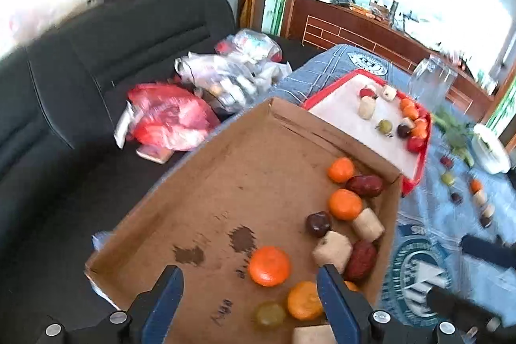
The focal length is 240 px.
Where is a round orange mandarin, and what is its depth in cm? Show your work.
Pixel: (269, 265)
Opposite edges: (249, 260), (290, 274)
Size in the image = sqrt((290 - 249)^2 + (274 - 260)^2) = 43 px
True size: about 3.5 cm
Depth = focal length * true size / size in the image = 240 * 3.5 / 43 = 19.5 cm
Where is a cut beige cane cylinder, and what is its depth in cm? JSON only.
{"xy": [315, 343], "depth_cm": 15.6}
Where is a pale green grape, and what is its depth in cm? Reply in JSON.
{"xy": [270, 315], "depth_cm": 17.9}
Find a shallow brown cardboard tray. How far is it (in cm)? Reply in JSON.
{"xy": [199, 198], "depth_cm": 24.0}
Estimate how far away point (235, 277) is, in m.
0.20
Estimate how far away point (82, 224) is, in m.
0.56
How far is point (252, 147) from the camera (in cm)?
29.2
